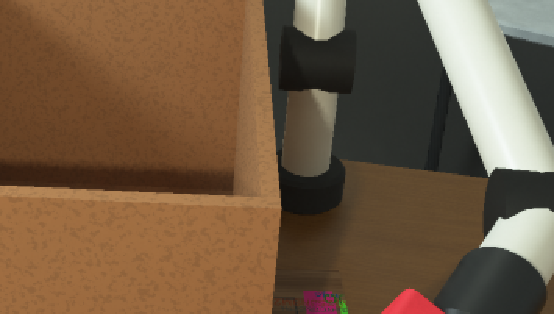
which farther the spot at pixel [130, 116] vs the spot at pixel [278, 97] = the spot at pixel [278, 97]
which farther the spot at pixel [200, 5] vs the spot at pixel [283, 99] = the spot at pixel [283, 99]
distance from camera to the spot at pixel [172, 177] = 106.0 centimetres
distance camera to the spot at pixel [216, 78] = 101.0 centimetres
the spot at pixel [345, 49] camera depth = 98.5 centimetres
